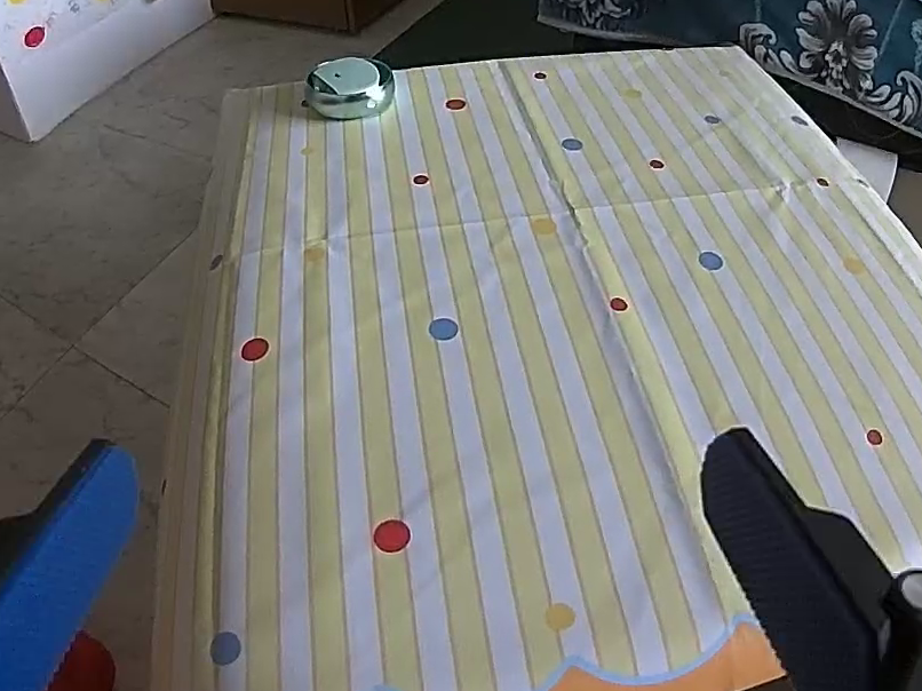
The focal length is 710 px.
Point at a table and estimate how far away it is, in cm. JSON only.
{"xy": [534, 351], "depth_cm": 34.5}
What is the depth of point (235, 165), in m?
0.50
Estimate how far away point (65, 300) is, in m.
1.01
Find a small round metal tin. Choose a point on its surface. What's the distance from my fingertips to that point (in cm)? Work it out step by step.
Where the fingertips would meet: at (416, 438), depth ~ 13.1 cm
Small round metal tin: at (350, 86), depth ~ 50.9 cm
Forward = object depth - fingertip depth = 50.9 - 13.1 = 37.8 cm
Right of the fingertips ~ -5.0 cm
Down from the fingertips ~ -15.9 cm
Distance = sqrt(forward**2 + right**2 + down**2) = sqrt(37.8**2 + (-5.0)**2 + (-15.9)**2) = 41.3 cm
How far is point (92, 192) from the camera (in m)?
1.21
